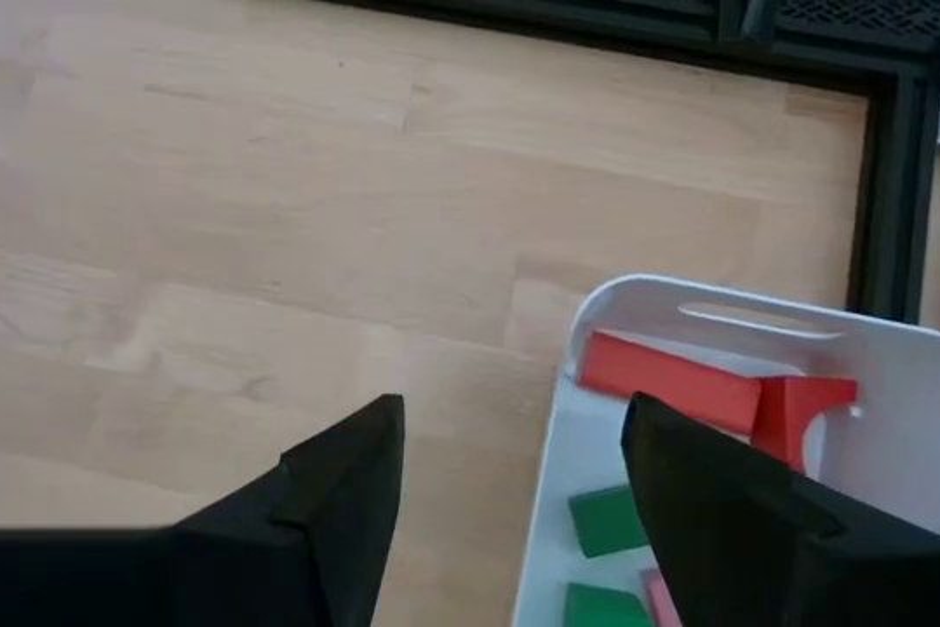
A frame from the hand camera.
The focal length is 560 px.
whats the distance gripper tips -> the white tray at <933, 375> Approx. 175mm.
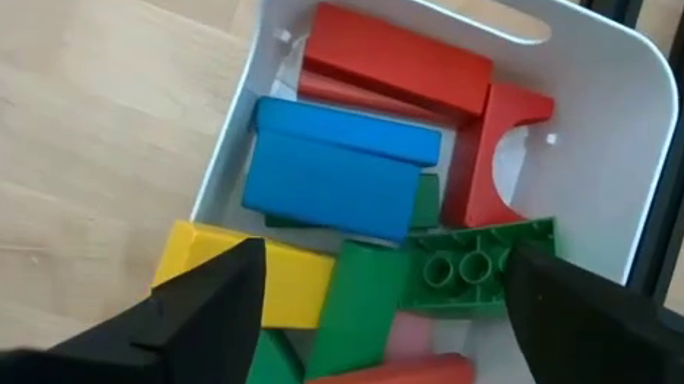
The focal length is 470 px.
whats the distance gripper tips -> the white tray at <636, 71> Approx. 114mm.
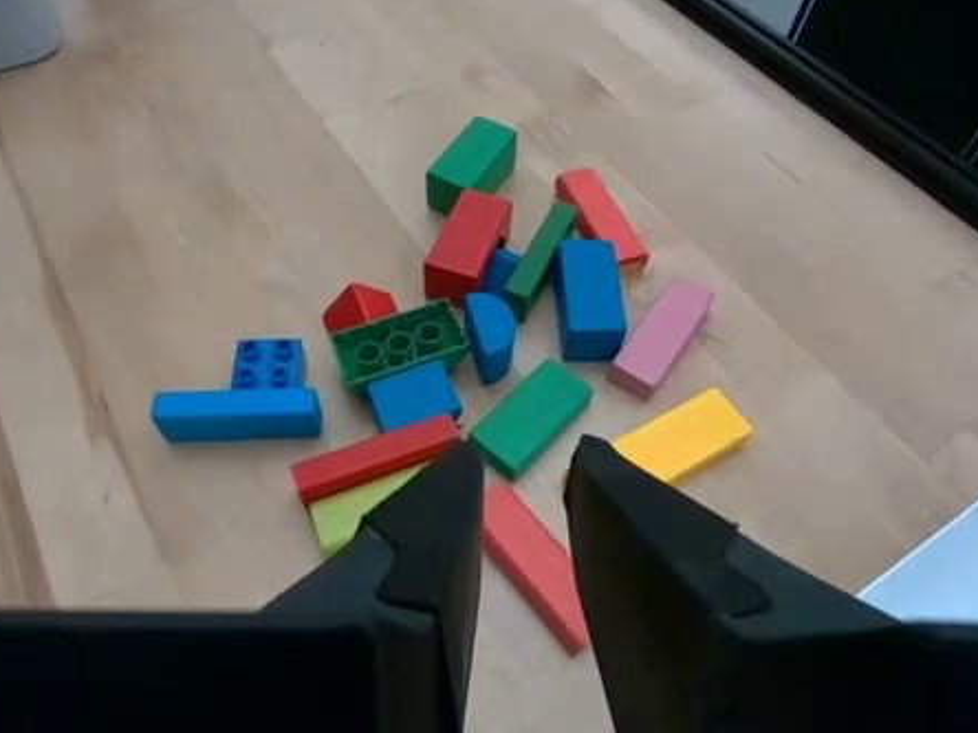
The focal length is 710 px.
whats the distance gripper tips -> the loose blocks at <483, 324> Approx. 245mm.
